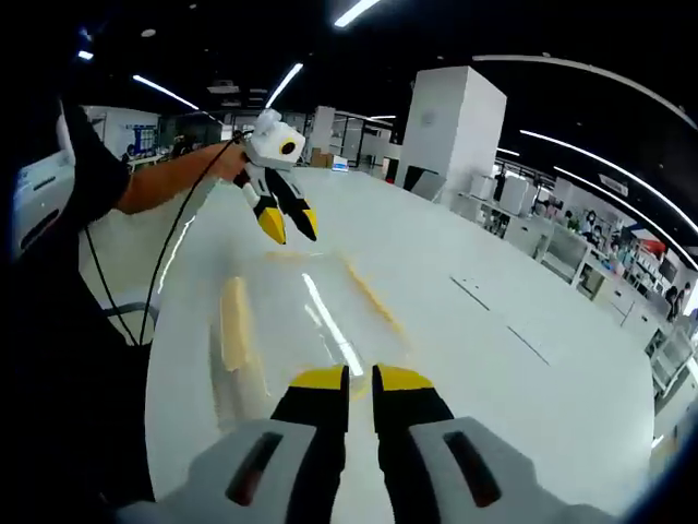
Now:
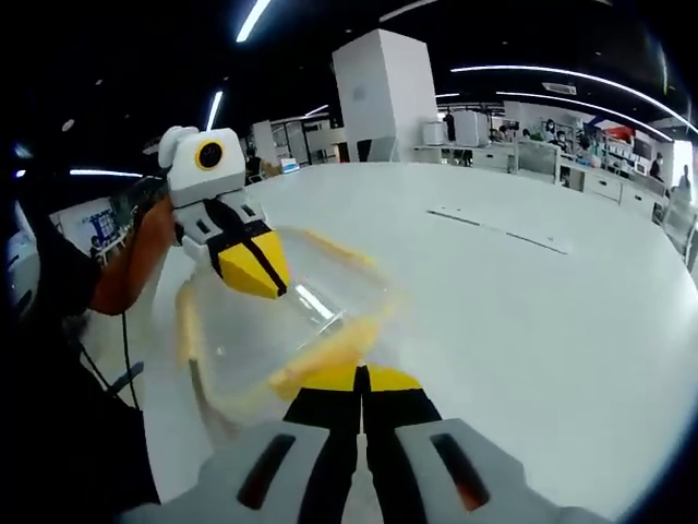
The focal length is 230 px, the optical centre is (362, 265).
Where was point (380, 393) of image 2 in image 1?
on the gripper
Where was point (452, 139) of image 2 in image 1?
[496, 198]
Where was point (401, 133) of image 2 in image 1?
[452, 176]
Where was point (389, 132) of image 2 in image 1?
[442, 171]
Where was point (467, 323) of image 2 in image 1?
[445, 396]
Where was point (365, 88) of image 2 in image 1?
[436, 118]
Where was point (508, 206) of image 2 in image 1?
[520, 298]
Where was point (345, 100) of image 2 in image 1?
[412, 122]
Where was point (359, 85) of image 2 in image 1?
[430, 112]
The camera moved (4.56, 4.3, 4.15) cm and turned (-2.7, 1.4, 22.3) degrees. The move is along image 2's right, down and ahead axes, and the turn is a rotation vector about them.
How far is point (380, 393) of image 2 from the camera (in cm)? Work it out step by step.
Same point in image 1: it moves with the camera, so can't triangulate
Depth by eye ≈ 8.2 cm
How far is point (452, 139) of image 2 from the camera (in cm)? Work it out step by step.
Same point in image 1: (496, 198)
Lens distortion: too large to triangulate
Depth by eye ≈ 243.0 cm
